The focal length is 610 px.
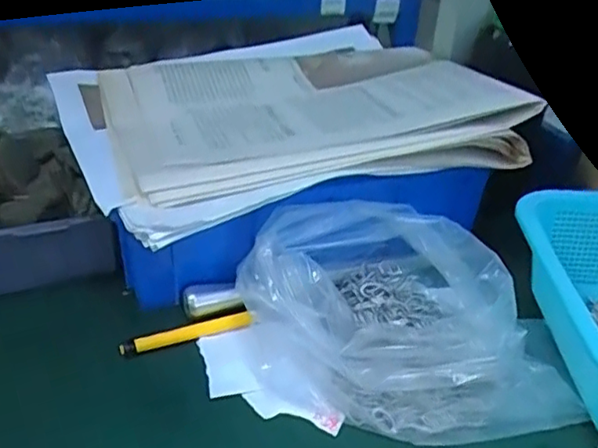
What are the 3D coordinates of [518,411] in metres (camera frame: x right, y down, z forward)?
(0.128, 0.109, 0.357)

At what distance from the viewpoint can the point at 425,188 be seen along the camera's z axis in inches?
17.14

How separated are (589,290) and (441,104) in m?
0.176

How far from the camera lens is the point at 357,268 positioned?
429 mm

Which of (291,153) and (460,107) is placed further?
(460,107)

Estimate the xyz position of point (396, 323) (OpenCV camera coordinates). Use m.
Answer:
(0.060, 0.061, 0.376)

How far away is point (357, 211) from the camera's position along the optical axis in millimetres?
400

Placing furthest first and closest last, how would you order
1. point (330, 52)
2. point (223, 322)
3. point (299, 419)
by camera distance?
point (330, 52)
point (223, 322)
point (299, 419)

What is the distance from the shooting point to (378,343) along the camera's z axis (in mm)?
361

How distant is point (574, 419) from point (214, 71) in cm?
35.2

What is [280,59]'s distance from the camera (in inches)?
20.18

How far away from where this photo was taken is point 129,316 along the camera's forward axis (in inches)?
17.53

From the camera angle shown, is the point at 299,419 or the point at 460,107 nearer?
the point at 299,419

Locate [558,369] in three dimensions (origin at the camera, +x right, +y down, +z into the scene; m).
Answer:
(0.160, 0.089, 0.378)

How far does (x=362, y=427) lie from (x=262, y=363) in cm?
6.9

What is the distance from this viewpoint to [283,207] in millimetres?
373

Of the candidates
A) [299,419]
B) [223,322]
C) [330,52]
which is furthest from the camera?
[330,52]

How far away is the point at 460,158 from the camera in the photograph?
1.380ft

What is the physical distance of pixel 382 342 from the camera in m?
0.362

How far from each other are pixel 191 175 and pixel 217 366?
0.118 meters

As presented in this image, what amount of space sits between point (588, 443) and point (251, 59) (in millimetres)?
361

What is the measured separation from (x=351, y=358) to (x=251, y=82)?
0.761 feet

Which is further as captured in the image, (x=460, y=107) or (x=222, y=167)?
(x=460, y=107)
